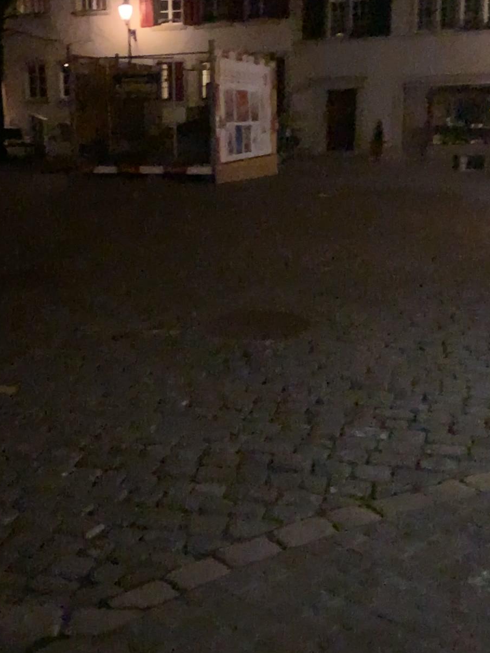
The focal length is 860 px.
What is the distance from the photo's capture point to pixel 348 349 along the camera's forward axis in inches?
199

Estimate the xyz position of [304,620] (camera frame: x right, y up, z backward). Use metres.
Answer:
(0.17, -0.83, -2.46)

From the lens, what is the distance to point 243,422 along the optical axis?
3.99 m

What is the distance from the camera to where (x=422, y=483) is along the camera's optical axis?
131 inches

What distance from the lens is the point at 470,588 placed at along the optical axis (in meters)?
2.60

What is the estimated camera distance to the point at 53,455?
363 cm

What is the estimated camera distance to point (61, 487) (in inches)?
132

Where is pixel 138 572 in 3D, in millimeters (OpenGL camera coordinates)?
(-341, -782, -2737)

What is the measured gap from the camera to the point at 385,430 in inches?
152

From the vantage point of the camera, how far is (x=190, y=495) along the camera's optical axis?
129 inches

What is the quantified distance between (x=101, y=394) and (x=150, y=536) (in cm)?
148

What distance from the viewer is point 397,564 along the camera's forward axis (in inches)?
108

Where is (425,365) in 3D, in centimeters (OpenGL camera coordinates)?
(98, -21, -475)
